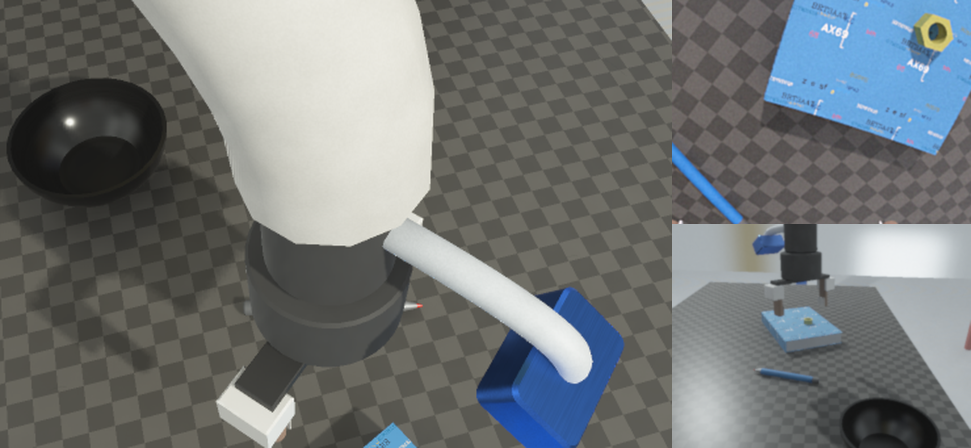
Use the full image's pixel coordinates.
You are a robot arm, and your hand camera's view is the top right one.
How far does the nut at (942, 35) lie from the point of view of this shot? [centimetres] 15.5cm
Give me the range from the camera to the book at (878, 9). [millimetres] 152mm
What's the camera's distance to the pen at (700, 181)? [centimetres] 19.8cm
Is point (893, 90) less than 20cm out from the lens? yes
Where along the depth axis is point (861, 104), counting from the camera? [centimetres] 17.3cm
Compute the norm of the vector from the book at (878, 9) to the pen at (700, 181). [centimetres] 17.2cm
